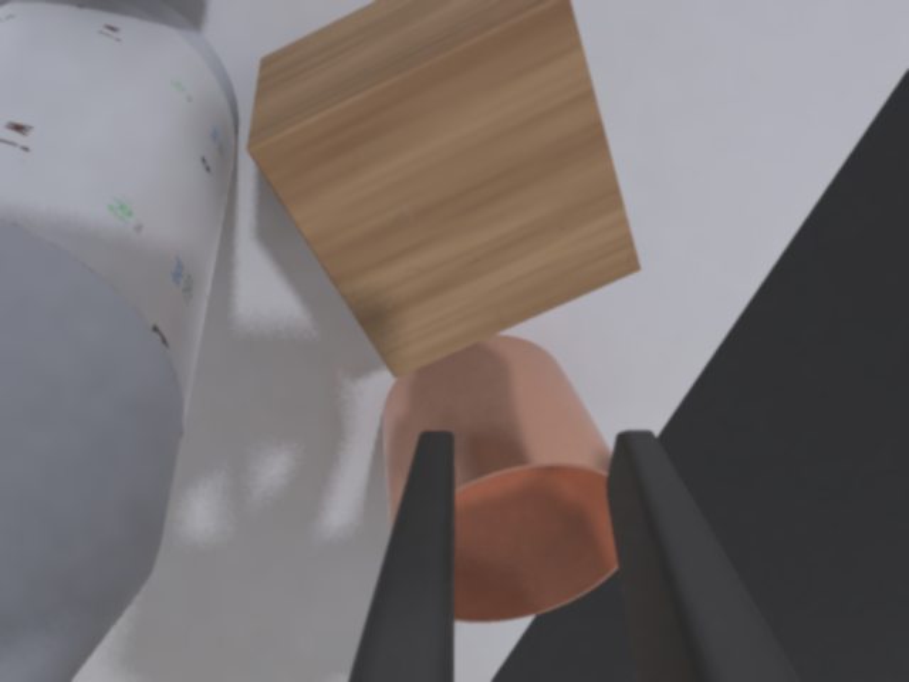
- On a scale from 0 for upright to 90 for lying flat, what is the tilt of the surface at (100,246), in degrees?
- 0 degrees
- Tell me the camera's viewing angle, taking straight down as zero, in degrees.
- 39 degrees
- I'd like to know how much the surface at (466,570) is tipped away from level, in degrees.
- 88 degrees
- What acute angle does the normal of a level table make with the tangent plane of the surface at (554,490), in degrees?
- 3 degrees
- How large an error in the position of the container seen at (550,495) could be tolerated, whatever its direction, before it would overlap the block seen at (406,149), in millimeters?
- 41 mm
